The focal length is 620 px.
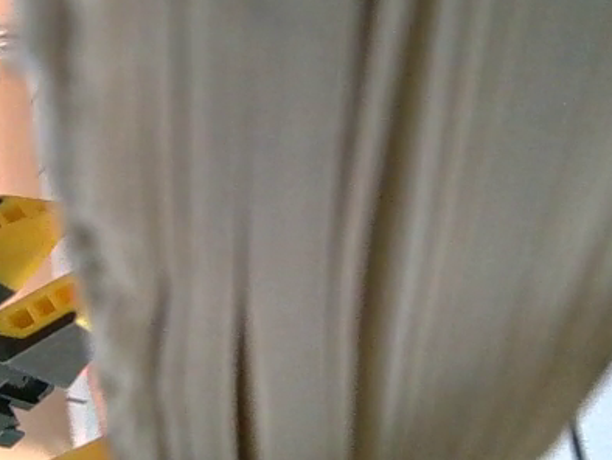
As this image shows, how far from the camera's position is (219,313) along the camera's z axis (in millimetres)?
62

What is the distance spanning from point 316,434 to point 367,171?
0.090ft

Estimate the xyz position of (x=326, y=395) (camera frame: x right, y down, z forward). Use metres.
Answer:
(0.002, 0.017, 0.064)

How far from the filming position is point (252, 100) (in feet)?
0.20

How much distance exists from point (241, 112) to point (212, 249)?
0.55 inches

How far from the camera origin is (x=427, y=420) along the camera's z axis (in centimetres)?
6.6

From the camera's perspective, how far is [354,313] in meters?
0.06

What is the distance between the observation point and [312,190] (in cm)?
6.1

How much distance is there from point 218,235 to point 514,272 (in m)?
0.03

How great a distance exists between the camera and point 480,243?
2.54 inches

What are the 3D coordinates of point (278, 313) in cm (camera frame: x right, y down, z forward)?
(-0.3, 0.8, 6.2)

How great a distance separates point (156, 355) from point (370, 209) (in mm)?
27

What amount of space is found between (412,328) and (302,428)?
0.01 metres

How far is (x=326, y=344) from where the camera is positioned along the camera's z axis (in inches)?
2.49

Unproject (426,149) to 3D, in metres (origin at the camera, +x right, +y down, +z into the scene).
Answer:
(0.012, -0.008, 0.062)

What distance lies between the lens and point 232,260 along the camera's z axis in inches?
2.42

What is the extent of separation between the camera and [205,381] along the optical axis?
0.06 metres
